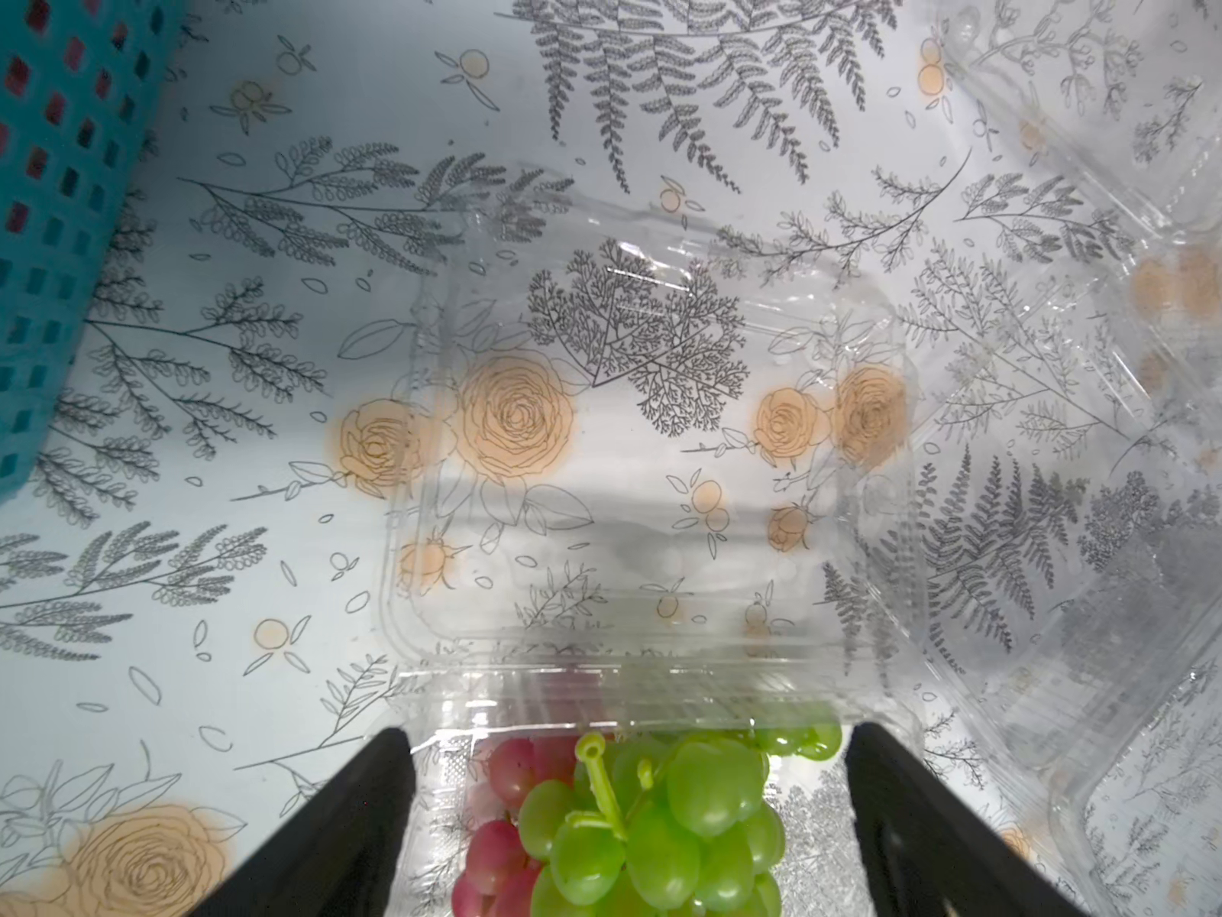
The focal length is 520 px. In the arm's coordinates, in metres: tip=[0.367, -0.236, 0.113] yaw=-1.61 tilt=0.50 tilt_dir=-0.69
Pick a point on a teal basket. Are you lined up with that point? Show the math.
Teal basket: at (22, 84)
Where the gripper would land: (540, 585)
Error right in the picture ≈ -0.107 m
Error up in the picture ≈ 0.119 m
Picture right, in the arm's axes = (cos(yaw), sin(yaw)) = (cos(-1.61), sin(-1.61)) = (-0.039, -0.999)
Picture up, in the arm's axes = (-sin(yaw), cos(yaw)) = (0.999, -0.039)
Move = error right × picture right + error up × picture up = -0.107 × (-0.039, -0.999) + 0.119 × (0.999, -0.039) = (0.123, 0.102) m
Goal = tip + move = (0.367, -0.236) + (0.123, 0.102) = (0.490, -0.134) m
Length of the move = √(0.123² + 0.102²) = 0.160 m
Lined up (within 0.02 m)? 0.160 ≥ 0.02, so no
